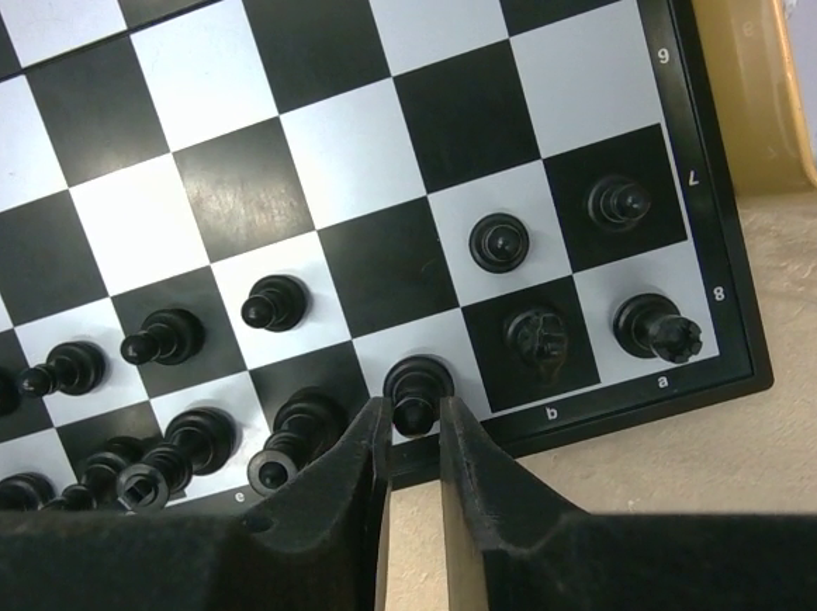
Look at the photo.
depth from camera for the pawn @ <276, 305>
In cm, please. Close to 16.5 centimetres.
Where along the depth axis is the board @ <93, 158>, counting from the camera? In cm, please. 16.6 centimetres, roughly.
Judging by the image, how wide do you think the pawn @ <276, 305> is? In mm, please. Roughly 17 millimetres.
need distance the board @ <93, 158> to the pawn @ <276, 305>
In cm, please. 6.5 centimetres or so.
